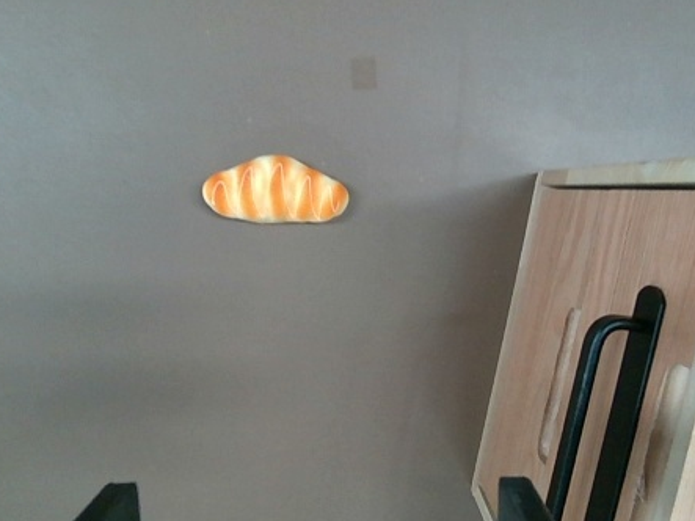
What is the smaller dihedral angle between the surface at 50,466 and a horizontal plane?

roughly 0 degrees

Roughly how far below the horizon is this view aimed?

roughly 83 degrees

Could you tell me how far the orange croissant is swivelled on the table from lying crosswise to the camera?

roughly 0 degrees

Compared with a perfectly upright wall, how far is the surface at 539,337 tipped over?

roughly 0 degrees

